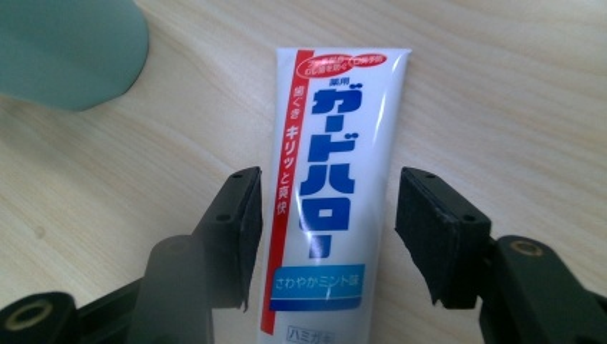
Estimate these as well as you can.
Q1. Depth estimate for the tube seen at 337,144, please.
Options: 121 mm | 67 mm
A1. 121 mm

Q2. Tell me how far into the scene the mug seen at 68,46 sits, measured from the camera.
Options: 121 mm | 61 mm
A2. 121 mm

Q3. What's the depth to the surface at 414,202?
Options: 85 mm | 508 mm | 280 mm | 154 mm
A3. 85 mm

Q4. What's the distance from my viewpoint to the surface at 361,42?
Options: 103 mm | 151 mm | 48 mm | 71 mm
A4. 151 mm

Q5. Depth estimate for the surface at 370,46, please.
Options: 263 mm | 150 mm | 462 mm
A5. 150 mm

